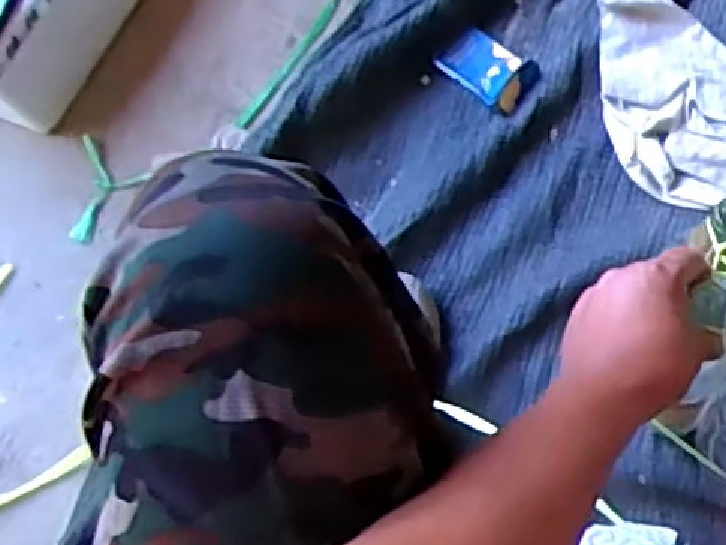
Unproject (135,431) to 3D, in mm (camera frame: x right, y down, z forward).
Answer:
(-90, 64, 407)

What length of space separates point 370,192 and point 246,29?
263mm

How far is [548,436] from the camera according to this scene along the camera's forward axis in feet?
1.500

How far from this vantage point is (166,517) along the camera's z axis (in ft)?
1.331

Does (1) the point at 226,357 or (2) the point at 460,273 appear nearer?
(1) the point at 226,357

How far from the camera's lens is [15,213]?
1052 millimetres

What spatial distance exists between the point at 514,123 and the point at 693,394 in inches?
13.84

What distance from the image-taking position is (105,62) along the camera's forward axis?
107.8cm

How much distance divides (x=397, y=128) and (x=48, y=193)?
0.378 m

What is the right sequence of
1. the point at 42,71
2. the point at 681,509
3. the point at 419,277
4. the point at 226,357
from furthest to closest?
the point at 42,71 > the point at 419,277 > the point at 681,509 > the point at 226,357

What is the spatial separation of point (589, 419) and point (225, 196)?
214 millimetres

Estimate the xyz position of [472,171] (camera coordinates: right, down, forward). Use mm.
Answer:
(109, -101, 936)

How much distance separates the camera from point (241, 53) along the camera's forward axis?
1.086 metres

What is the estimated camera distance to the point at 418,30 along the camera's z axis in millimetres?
959

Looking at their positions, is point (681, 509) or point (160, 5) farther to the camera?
point (160, 5)

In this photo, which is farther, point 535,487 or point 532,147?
point 532,147

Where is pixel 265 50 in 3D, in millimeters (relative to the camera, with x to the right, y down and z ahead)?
(-110, -256, 1104)

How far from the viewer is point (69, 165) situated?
3.611 ft

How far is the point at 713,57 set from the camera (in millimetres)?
920

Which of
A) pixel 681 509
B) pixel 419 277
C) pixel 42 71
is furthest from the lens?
pixel 42 71

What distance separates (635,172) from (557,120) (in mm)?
99

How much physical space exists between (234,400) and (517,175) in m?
0.595

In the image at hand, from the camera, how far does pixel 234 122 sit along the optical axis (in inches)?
41.34
